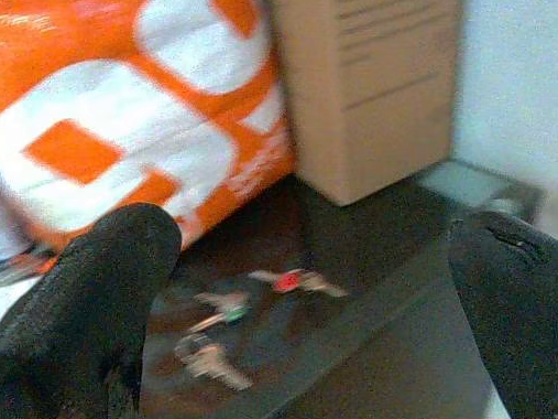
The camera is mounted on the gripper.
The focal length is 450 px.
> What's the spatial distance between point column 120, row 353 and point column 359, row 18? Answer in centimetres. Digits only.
37.8
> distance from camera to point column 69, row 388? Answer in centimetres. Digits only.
6.2
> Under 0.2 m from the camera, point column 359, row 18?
no
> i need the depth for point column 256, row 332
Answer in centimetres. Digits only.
38.3
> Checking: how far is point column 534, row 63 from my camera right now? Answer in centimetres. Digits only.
44.3
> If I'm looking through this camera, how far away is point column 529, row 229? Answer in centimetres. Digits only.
8.3
